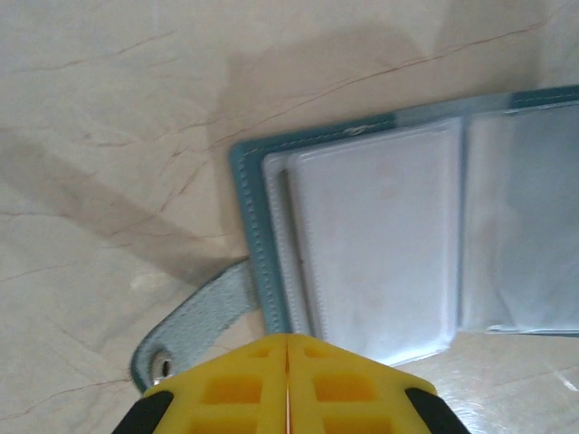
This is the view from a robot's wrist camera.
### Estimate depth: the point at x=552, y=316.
About 14.4 centimeters

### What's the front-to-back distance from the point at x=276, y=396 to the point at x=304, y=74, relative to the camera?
About 5.0 centimeters

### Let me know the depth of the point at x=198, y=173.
About 11.5 centimeters

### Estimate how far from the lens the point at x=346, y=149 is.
About 11.0 centimeters

